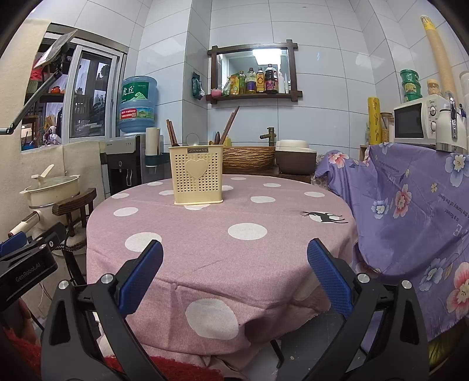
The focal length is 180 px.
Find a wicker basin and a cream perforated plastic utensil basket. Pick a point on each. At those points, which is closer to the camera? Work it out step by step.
Wicker basin: pixel (248, 159), depth ≈ 101.9 cm
Cream perforated plastic utensil basket: pixel (196, 166), depth ≈ 44.8 cm
Compare the depths: 44.8 < 101.9
Closer: cream perforated plastic utensil basket
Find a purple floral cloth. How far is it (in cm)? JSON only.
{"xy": [388, 181], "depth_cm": 72.3}
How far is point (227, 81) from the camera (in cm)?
127.5
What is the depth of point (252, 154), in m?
1.010
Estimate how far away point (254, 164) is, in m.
1.040
